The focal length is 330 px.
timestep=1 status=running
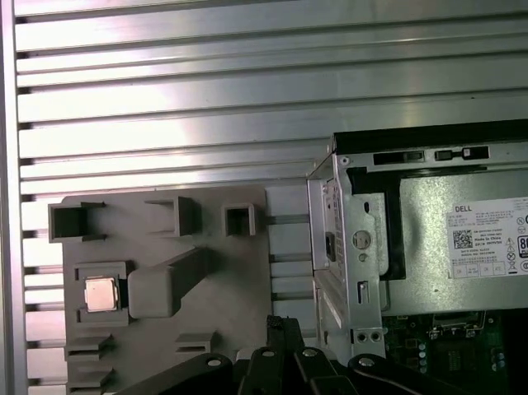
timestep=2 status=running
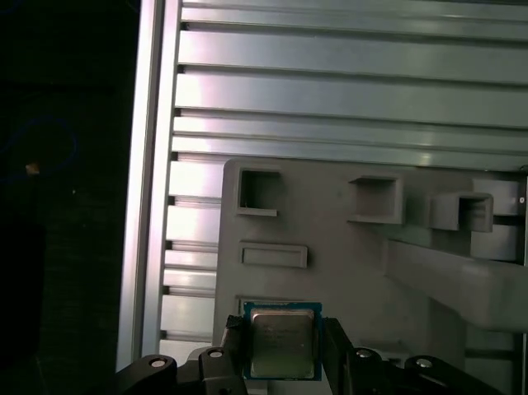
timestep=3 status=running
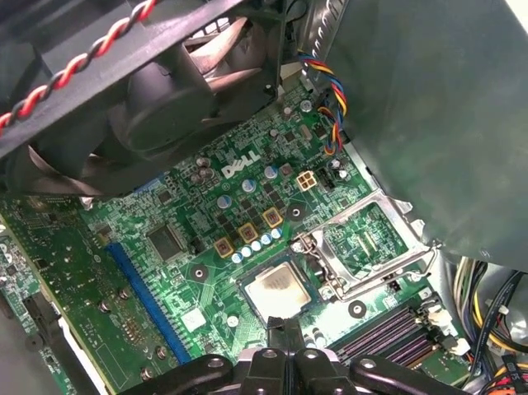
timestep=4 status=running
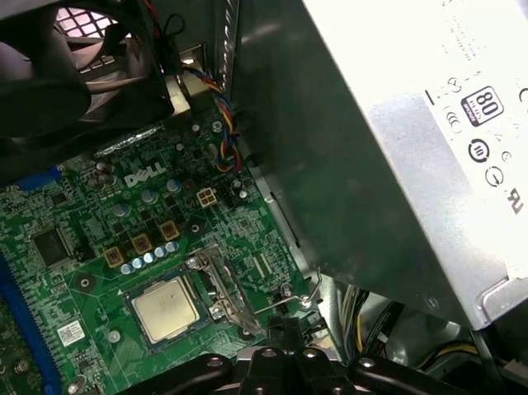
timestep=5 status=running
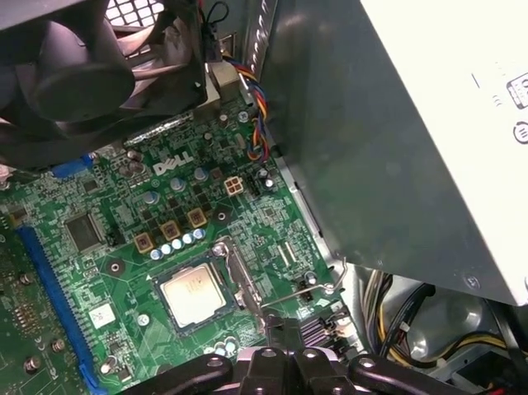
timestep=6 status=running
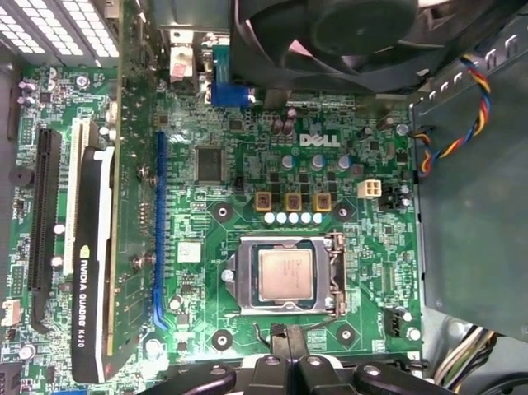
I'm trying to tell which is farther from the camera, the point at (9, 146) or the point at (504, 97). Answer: The point at (9, 146).
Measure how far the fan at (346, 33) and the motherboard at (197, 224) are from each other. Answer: 13.0 centimetres.
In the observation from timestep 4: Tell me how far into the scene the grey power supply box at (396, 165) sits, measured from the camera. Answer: 8.5 centimetres.
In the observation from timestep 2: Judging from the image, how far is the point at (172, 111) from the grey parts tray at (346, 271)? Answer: 21.0 centimetres.
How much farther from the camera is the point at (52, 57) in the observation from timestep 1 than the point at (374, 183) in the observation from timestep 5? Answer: 23.0 centimetres.
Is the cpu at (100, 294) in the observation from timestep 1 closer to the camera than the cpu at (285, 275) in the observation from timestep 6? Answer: No.
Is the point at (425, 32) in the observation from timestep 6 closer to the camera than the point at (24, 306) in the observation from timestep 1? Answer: Yes.
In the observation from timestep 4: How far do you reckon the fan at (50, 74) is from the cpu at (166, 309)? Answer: 14.5 centimetres.
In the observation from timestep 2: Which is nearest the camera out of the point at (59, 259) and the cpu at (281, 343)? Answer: The cpu at (281, 343).
